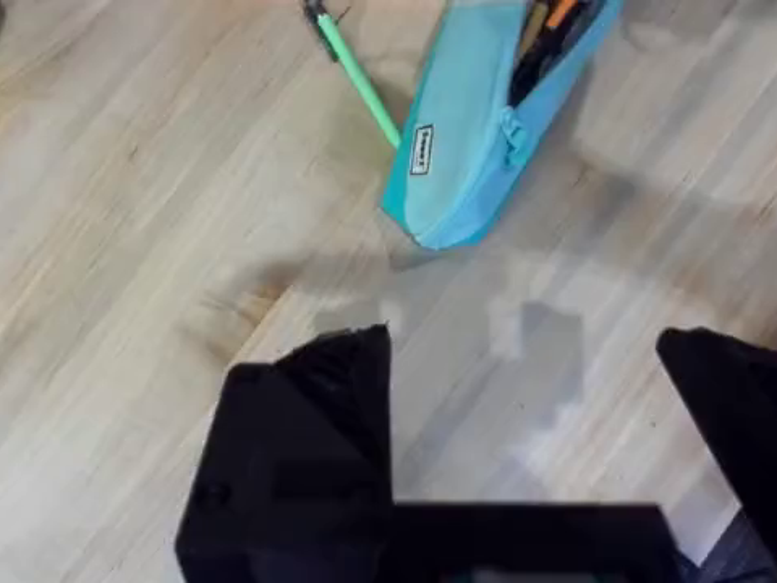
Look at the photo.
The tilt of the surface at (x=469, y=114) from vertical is 35 degrees.
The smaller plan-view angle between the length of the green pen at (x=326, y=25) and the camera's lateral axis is 58 degrees.
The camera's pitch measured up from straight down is 3 degrees.
